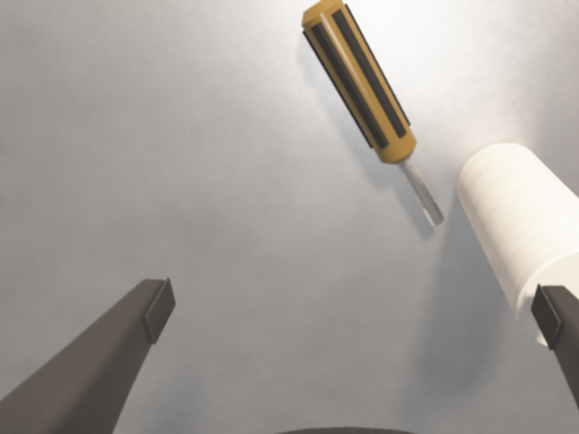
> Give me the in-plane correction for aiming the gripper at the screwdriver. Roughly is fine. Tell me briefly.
Roughly 0 cm right and 3 cm up.
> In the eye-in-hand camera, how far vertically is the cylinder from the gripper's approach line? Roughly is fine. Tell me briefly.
I'd say 1 cm up.
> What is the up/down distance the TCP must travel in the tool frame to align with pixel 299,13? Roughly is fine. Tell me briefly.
6 cm up relative to the gripper axis.
